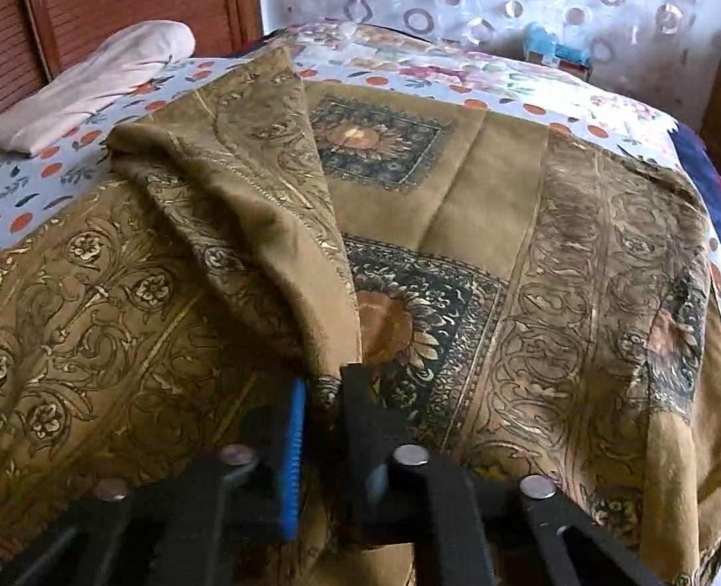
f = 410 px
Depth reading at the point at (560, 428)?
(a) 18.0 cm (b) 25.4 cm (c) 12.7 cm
c

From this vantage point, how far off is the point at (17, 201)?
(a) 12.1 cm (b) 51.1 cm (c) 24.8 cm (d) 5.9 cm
c

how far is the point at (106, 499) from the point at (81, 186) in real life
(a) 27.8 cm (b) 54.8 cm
a

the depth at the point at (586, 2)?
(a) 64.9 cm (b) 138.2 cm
b

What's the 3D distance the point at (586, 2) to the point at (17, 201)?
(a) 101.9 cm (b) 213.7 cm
b

